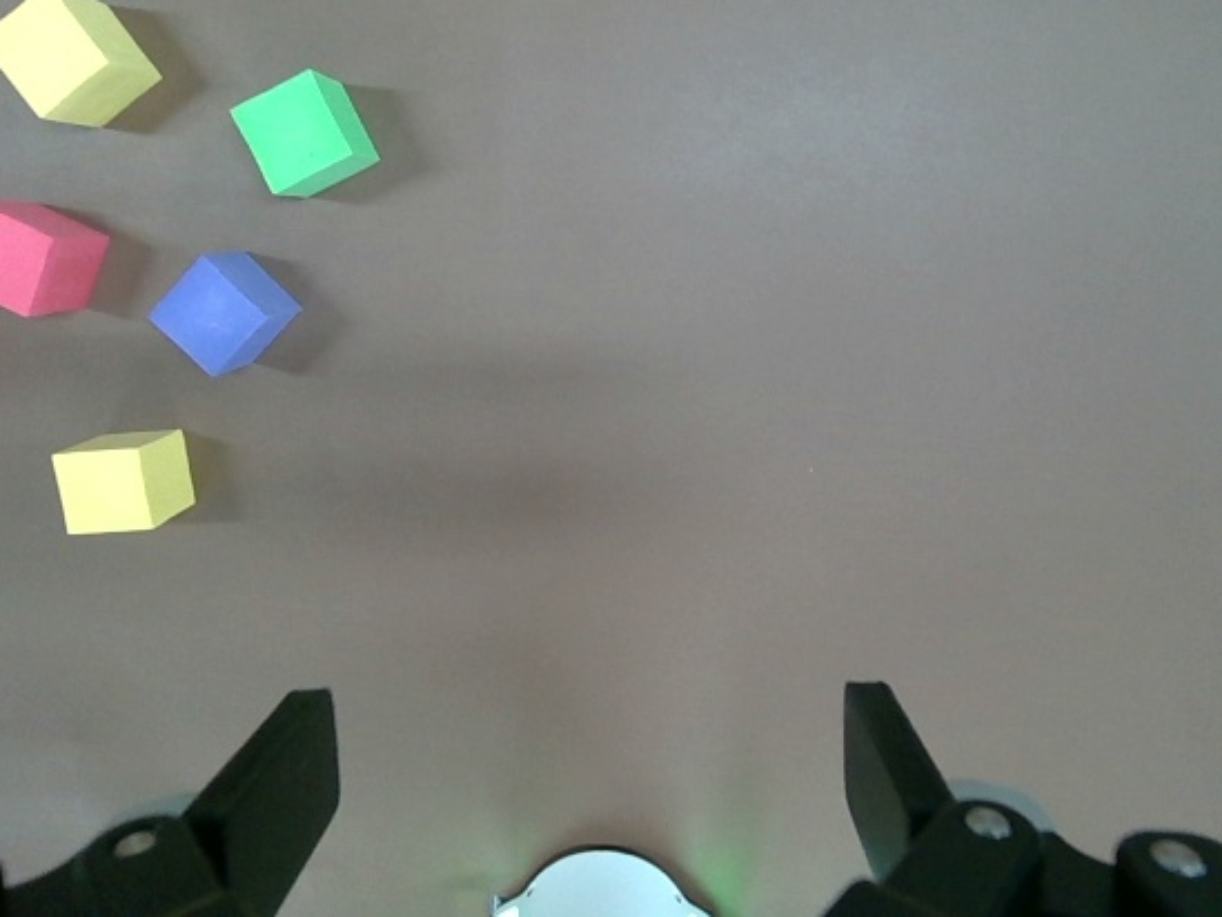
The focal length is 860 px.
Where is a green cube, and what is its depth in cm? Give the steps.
Location: (303, 132)
Endpoints: (280, 85), (331, 184)
Apparent size = √((331 − 280)² + (184 − 85)²) = 111 px
True size ≈ 6.9 cm
Depth = focal length × true size / apparent size = 860 × 6.9 / 111 = 53.5 cm
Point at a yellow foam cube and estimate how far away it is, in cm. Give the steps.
Location: (61, 47)
Endpoints: (23, 94), (117, 19)
Apparent size = √((117 − 23)² + (94 − 19)²) = 120 px
True size ≈ 8.0 cm
Depth = focal length × true size / apparent size = 860 × 8.0 / 120 = 57.3 cm
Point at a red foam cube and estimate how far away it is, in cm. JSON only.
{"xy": [27, 259], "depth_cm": 57.4}
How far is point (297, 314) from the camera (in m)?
0.64
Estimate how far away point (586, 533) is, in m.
0.67
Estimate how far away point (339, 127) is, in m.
0.56
